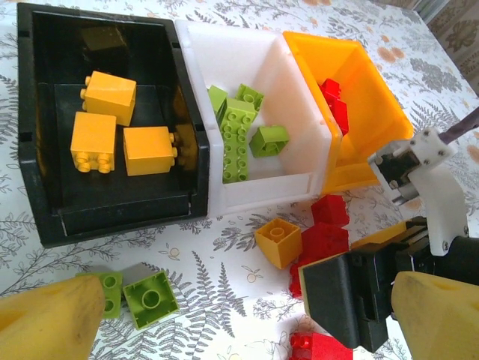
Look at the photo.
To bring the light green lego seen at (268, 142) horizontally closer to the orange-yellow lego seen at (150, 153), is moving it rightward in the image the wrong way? yes
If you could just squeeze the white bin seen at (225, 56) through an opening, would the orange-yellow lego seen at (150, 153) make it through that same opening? yes
